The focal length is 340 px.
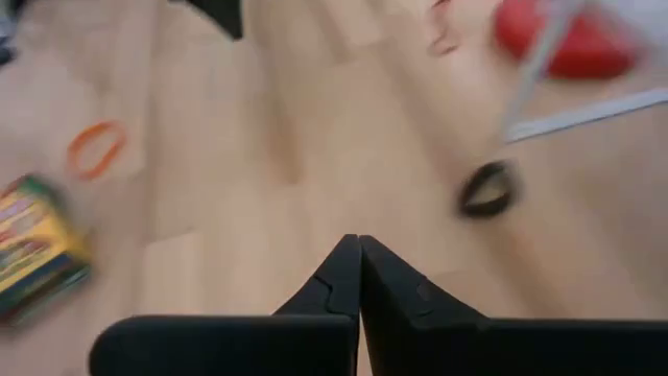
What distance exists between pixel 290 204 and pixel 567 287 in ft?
0.67

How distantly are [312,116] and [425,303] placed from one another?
28.1cm

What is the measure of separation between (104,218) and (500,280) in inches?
12.33

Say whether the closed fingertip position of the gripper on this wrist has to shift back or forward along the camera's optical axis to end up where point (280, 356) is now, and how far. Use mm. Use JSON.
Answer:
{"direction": "back", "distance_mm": 74}

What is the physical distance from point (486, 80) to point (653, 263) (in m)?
0.20

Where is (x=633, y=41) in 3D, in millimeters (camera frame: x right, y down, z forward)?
(276, -136, 306)

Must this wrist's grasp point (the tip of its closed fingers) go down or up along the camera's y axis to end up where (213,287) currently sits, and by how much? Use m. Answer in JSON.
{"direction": "down", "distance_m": 0.052}

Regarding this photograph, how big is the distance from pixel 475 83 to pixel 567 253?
181mm

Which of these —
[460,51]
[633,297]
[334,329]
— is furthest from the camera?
[460,51]

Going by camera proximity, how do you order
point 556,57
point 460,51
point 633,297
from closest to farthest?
1. point 633,297
2. point 556,57
3. point 460,51

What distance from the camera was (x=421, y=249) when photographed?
245 millimetres

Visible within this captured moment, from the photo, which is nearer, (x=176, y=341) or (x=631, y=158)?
(x=176, y=341)

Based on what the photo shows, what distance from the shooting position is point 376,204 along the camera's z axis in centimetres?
26.9

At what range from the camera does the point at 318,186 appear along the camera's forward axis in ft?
0.93

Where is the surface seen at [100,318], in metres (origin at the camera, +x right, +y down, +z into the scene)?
(-0.164, 0.091, 0.238)

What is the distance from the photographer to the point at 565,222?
24.6 centimetres

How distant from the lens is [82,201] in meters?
0.30

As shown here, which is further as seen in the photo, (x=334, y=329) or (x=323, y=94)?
(x=323, y=94)

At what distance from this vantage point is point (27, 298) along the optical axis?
24.0 centimetres

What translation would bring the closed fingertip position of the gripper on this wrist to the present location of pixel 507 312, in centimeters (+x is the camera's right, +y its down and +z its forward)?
(10.3, 6.1, 10.7)

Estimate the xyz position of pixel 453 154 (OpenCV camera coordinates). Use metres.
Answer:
(0.104, -0.031, 0.288)

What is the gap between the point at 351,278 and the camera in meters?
0.07

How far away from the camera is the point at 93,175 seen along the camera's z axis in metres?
0.31

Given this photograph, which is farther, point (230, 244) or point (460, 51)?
point (460, 51)

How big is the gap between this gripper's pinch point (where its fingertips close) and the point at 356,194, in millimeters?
166

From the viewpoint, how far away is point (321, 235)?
10.16 inches

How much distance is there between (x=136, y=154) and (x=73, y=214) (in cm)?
7.3
